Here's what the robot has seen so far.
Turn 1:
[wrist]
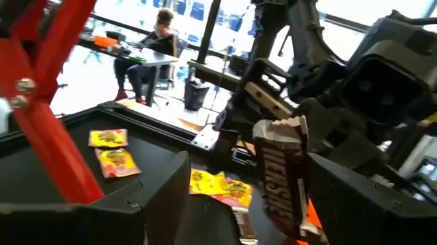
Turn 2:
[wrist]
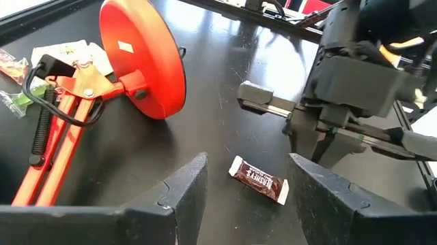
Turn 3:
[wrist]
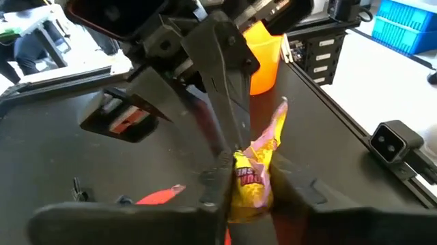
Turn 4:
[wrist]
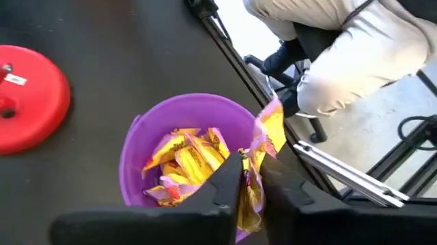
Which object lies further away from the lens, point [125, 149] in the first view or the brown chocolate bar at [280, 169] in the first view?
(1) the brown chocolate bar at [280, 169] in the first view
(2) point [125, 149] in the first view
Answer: 2
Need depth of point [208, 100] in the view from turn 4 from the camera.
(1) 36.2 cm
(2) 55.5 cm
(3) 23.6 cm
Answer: 3
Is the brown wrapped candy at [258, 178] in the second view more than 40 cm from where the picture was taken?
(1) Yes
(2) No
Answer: 2
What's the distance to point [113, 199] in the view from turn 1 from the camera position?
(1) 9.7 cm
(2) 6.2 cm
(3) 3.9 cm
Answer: 2
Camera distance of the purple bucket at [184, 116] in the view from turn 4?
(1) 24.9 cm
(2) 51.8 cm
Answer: 1
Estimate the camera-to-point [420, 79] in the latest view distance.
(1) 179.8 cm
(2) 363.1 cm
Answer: 1
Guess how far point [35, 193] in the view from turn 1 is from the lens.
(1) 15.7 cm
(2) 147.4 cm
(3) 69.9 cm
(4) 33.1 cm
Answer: 4
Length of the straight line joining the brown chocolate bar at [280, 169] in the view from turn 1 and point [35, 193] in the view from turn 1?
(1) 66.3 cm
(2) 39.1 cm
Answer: 2
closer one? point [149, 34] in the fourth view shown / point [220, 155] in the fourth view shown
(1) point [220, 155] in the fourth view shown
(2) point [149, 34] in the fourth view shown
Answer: 1
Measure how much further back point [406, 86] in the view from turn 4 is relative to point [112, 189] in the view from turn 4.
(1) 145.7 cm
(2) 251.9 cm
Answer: 1
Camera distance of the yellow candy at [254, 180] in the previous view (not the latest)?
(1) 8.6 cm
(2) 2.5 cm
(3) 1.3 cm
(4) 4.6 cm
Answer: 1
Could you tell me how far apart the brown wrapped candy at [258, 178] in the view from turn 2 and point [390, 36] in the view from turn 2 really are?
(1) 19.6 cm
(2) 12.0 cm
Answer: 1
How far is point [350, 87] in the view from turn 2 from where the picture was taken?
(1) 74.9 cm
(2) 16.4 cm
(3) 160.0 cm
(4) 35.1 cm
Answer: 2
